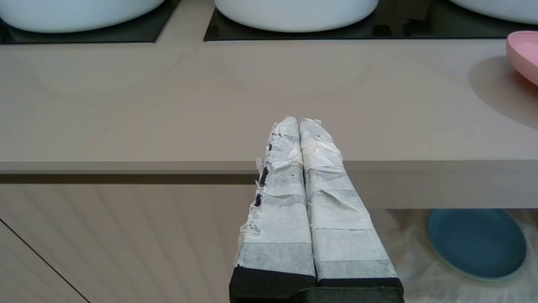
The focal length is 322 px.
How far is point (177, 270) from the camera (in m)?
0.443
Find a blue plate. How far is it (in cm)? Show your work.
Location: (476, 244)
Endpoints: (431, 244), (526, 244)
Size in the image = 526 - 431 = 95 px
True size ~ 18.9 cm
Distance = focal length * true size / size in the image = 322 * 18.9 / 95 = 64.1 cm
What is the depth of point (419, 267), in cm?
63.4
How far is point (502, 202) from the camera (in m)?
0.341
